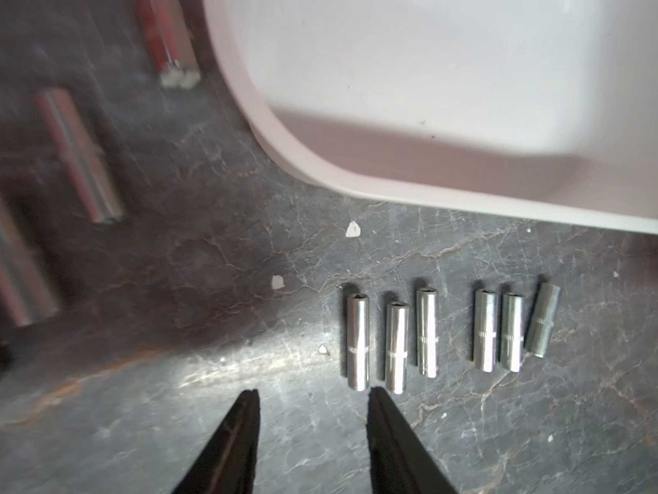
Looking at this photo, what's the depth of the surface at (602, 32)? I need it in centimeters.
18.5
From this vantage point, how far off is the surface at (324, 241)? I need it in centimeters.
14.8
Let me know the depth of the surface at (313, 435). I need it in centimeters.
15.5
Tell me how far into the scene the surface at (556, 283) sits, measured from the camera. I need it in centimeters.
20.7
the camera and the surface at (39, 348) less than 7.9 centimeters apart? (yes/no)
No
